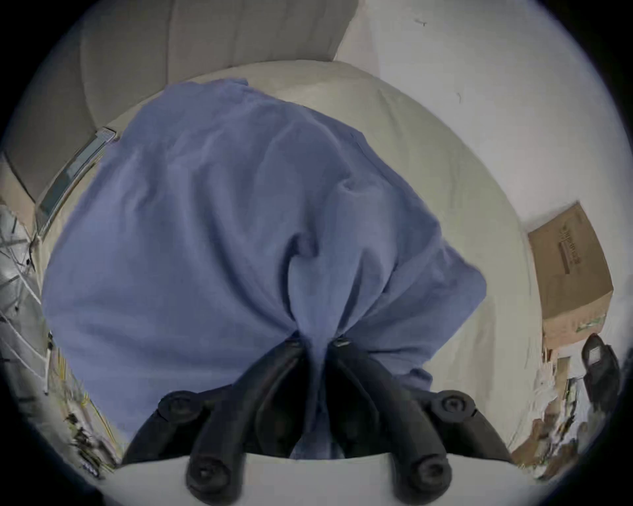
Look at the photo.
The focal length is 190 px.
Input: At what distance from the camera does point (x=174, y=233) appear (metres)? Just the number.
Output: 0.134
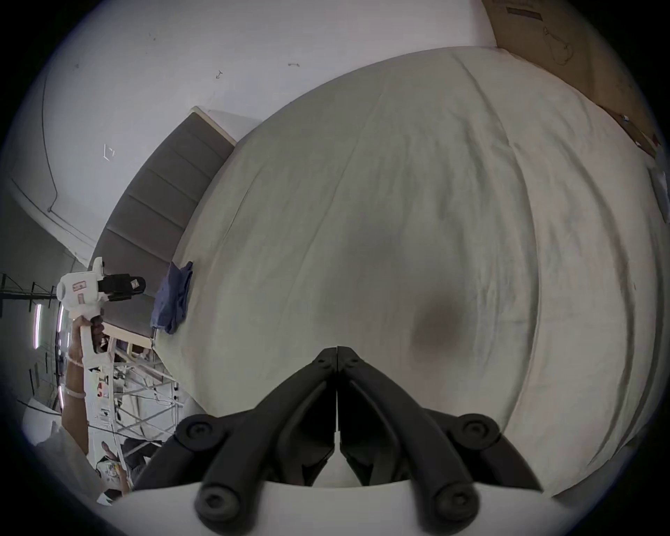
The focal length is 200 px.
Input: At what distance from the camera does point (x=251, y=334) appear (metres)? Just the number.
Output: 0.220
